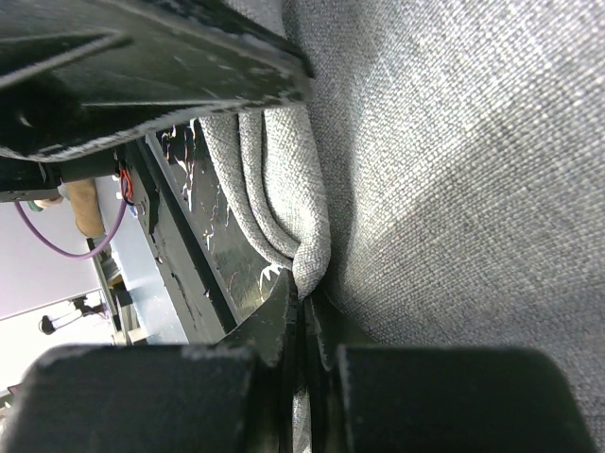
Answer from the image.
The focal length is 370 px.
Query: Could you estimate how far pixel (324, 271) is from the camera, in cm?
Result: 11.8 cm, roughly.
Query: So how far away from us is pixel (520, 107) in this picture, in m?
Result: Approximately 0.069 m.
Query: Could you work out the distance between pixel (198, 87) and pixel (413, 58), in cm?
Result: Roughly 4.7 cm.
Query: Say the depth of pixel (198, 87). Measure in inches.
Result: Maybe 3.1 in.
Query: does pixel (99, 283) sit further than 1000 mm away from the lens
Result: Yes
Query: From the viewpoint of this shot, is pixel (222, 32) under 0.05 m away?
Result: No
